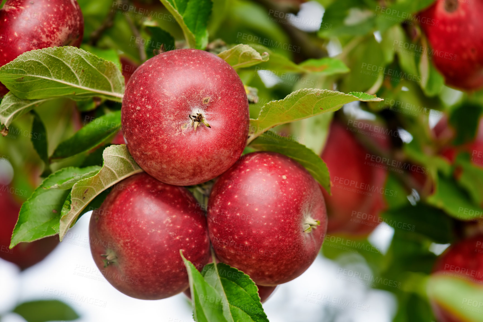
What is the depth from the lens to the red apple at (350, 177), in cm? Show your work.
Edges: (342, 122), (342, 235)
Actual size across the view ≈ 8.1 cm
Size in pixels = 235 - 122 = 113 px
Focal length ≈ 2180 px
Distance from the camera = focal length × actual size / size in pixels = 2180 × 8.1 / 113 = 156.3 cm
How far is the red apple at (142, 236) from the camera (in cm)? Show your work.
Edges: (146, 173), (146, 299)
Actual size across the view ≈ 7.0 cm
Size in pixels = 299 - 173 = 126 px
Distance from the camera = focal length × actual size / size in pixels = 2180 × 7.0 / 126 = 121.1 cm
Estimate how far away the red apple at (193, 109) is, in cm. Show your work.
Edges: (185, 49), (185, 186)
Actual size across the view ≈ 7.5 cm
Size in pixels = 186 - 49 = 137 px
Distance from the camera = focal length × actual size / size in pixels = 2180 × 7.5 / 137 = 119.3 cm
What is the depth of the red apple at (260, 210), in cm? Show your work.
Edges: (266, 151), (266, 286)
Actual size across the view ≈ 7.5 cm
Size in pixels = 286 - 151 = 135 px
Distance from the camera = focal length × actual size / size in pixels = 2180 × 7.5 / 135 = 121.1 cm
